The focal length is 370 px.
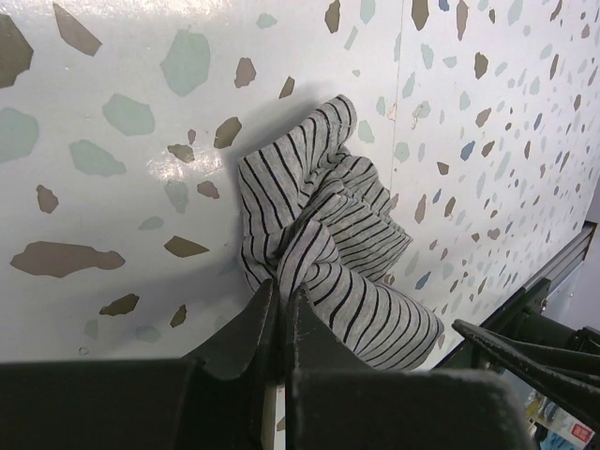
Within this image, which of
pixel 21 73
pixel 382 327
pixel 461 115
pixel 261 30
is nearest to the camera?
pixel 21 73

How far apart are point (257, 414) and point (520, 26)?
30.3cm

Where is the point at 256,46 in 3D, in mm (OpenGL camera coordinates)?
(-18, 67, -135)

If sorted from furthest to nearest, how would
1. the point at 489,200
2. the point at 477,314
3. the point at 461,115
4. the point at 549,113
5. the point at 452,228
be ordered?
1. the point at 477,314
2. the point at 549,113
3. the point at 489,200
4. the point at 452,228
5. the point at 461,115

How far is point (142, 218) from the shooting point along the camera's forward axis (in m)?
0.129

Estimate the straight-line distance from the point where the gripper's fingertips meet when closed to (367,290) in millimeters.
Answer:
36

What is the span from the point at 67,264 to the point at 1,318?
23 millimetres

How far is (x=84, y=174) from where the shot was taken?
113 millimetres

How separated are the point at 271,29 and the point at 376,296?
115 mm

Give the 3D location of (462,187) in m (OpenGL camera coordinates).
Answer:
(0.119, 0.030, -0.277)

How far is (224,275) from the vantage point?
16.0 cm

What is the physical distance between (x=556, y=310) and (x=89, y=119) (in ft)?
2.564

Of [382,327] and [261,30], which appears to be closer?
[261,30]

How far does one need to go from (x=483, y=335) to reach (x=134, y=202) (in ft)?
0.521

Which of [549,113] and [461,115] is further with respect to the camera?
[549,113]

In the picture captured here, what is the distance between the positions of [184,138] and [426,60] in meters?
0.143

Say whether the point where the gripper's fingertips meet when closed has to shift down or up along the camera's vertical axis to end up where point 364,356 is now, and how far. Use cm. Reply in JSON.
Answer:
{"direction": "down", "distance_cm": 3.4}

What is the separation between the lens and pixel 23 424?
3.0cm

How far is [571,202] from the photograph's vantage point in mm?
495

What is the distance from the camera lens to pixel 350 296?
0.152 m

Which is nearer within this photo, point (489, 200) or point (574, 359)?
point (574, 359)

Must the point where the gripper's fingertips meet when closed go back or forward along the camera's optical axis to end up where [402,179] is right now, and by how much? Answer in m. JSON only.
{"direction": "forward", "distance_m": 0.074}

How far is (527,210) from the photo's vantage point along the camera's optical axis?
38.8 centimetres

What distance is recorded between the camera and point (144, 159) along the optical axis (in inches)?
4.83

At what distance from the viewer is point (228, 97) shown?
0.134 m

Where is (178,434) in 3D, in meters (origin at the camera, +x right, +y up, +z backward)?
(-0.011, -0.018, -0.032)

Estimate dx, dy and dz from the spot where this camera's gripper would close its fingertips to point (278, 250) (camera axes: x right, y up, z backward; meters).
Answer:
(-0.003, 0.015, -0.005)
